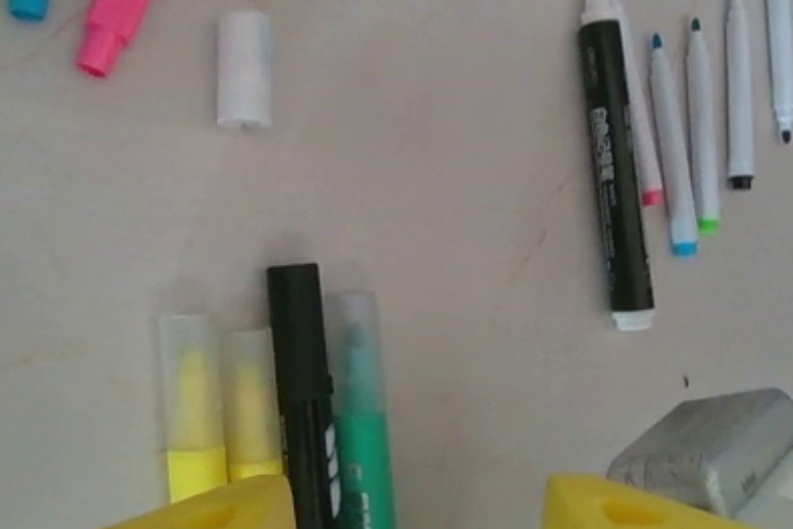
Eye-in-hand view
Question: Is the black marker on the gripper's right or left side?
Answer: Right.

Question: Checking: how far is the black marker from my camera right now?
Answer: 0.288m.

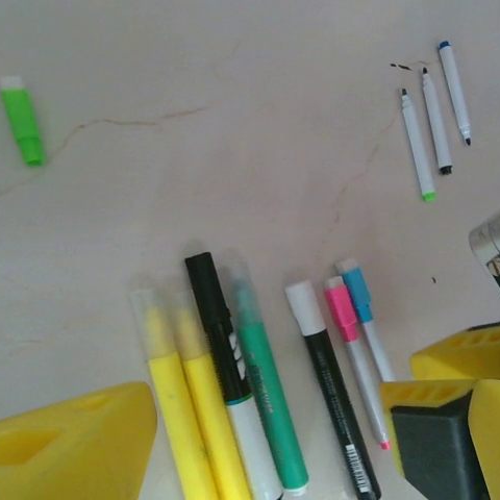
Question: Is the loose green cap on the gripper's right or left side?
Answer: Left.

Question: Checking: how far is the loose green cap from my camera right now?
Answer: 0.195m.

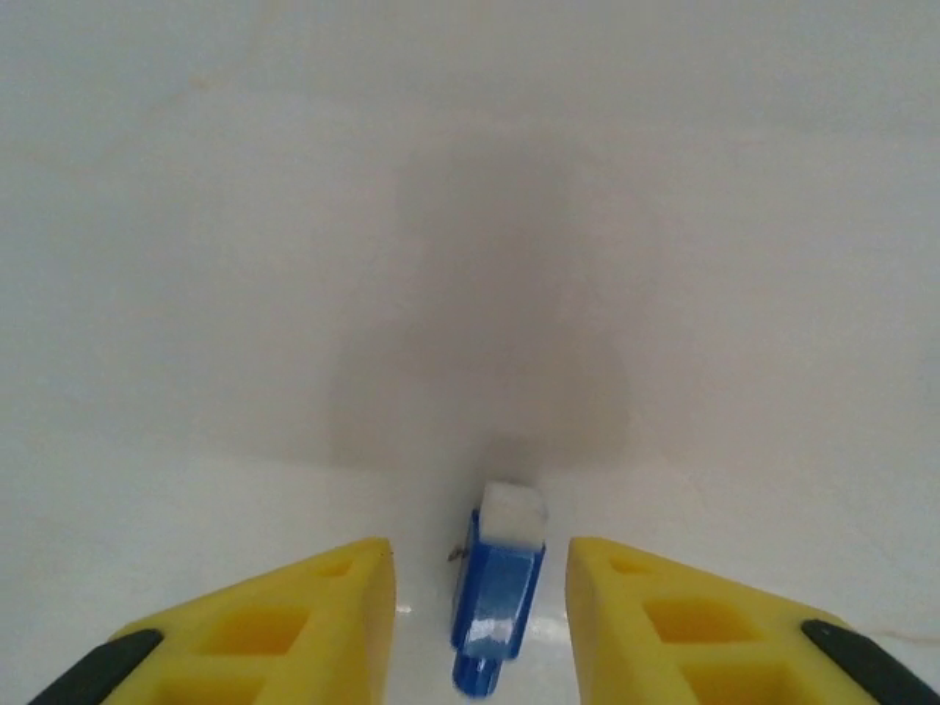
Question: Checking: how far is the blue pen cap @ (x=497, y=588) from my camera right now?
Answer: 0.100m.

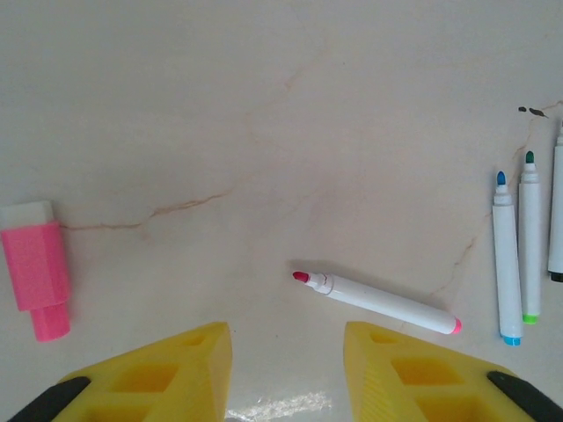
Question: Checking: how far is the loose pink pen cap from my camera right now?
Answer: 0.098m.

